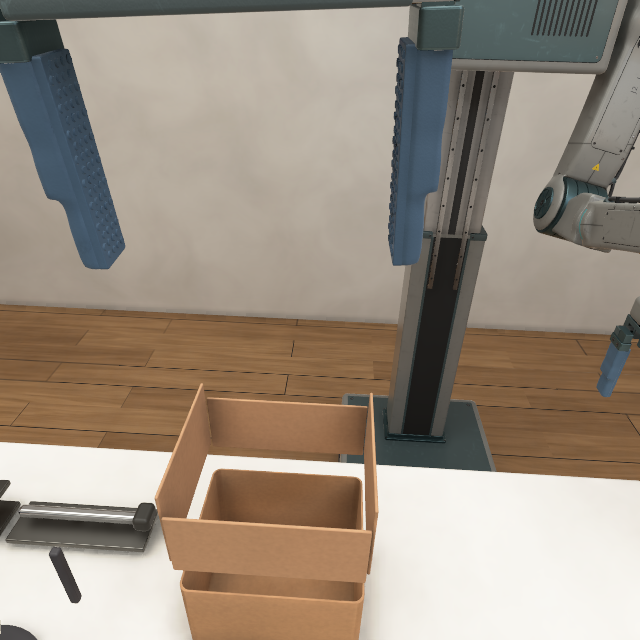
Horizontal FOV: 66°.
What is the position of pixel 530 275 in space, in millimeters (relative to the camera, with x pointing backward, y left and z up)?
(-2299, -986, 208)

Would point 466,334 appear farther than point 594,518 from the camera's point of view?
Yes

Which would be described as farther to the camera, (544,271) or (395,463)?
(544,271)

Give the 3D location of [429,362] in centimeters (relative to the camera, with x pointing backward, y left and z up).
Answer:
(-131.4, -29.3, -11.4)

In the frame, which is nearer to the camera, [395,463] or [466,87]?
[466,87]

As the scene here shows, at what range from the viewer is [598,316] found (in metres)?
2.40

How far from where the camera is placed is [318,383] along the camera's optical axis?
2080mm

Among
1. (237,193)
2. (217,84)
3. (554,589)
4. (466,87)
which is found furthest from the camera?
(237,193)

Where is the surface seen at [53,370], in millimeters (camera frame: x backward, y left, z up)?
(-2112, 1146, -217)

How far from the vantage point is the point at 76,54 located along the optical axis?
190.6 cm

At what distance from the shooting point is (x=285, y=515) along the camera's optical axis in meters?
0.64

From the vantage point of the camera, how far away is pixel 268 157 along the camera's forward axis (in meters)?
2.08

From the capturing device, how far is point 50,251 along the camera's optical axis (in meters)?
2.38

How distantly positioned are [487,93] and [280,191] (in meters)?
1.30

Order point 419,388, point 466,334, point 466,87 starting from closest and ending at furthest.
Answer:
point 466,87
point 419,388
point 466,334

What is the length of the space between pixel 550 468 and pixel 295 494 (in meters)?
1.42

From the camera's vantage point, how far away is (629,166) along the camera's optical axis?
201.2cm

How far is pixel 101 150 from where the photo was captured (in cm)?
210.0

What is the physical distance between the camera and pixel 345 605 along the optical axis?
46.7cm

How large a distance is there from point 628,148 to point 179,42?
5.506 feet

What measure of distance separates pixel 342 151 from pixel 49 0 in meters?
2.02

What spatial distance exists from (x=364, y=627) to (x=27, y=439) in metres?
1.65

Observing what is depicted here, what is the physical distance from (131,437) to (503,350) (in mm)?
1662
